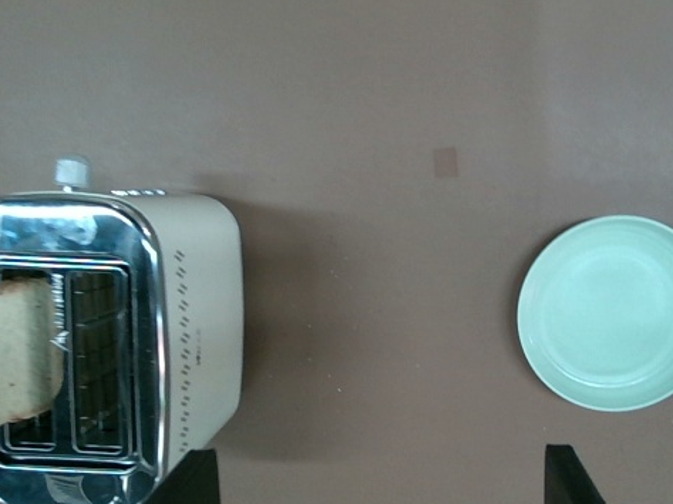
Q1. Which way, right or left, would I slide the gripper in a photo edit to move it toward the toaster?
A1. left

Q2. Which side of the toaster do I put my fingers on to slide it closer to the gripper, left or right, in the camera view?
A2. left

